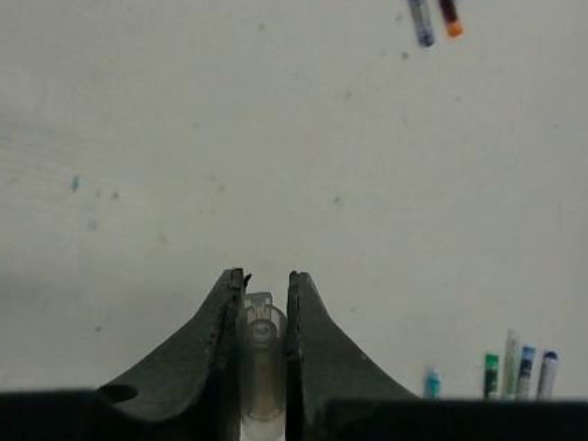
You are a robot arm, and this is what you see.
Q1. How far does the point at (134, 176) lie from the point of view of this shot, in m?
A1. It's roughly 0.250m from the lens.

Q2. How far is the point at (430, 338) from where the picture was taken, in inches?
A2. Depth: 15.6in.

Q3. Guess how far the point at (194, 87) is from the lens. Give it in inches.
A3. Around 10.6in.

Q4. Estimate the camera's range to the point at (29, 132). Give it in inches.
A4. Approximately 8.7in.

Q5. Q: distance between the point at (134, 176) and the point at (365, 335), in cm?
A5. 18.4cm or so.

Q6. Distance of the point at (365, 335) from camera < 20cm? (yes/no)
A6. No.

